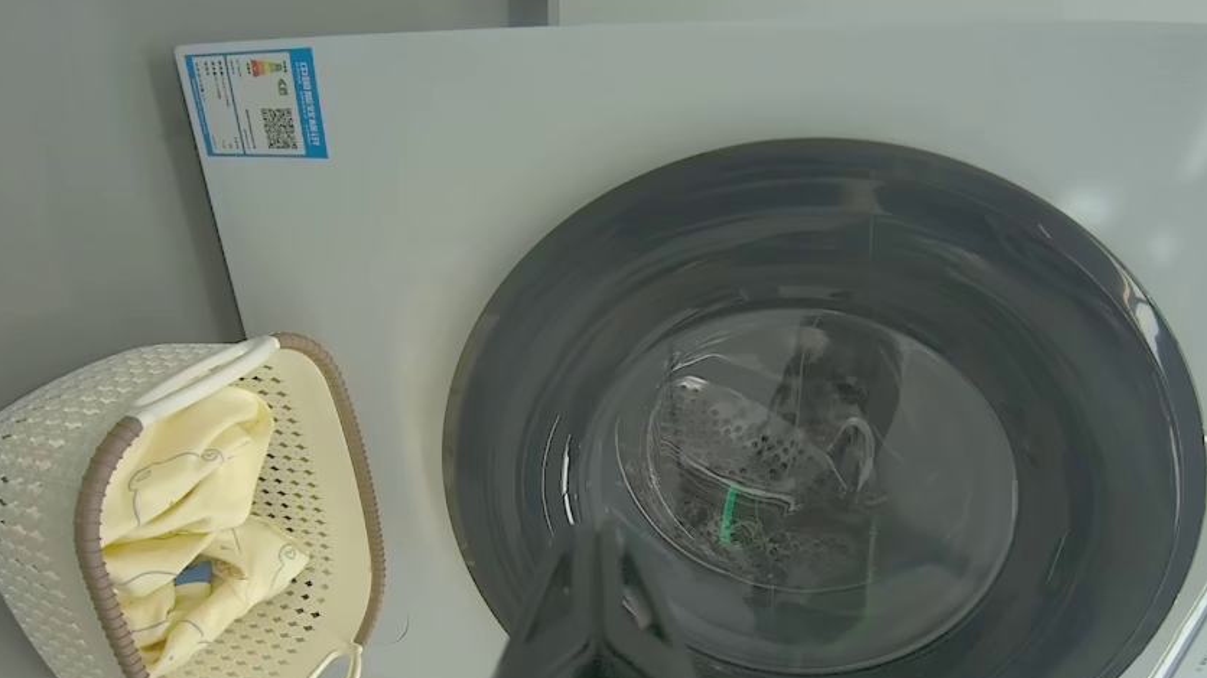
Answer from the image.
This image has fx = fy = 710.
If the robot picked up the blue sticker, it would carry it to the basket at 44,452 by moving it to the left in the frame.
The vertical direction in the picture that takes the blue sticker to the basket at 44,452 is down.
